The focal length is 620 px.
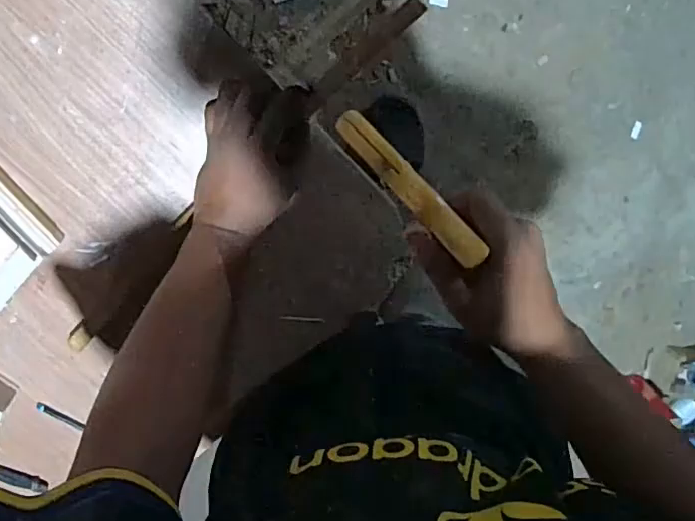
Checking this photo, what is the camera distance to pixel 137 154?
54.9 cm

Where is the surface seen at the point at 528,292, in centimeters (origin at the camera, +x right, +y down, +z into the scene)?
(11.6, 2.2, 38.8)

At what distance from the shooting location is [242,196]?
51.2cm

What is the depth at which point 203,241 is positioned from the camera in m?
0.502

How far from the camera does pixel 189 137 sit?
54.8cm

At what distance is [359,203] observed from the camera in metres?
0.597

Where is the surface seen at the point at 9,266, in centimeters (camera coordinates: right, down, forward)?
(-32.2, 1.2, 52.8)

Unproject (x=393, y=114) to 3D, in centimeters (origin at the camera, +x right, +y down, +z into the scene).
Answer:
(10.0, -31.9, 132.3)

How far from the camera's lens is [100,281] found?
23.45 inches

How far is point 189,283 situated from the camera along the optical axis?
18.23 inches

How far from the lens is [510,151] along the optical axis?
139.8cm

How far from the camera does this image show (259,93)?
19.42 inches
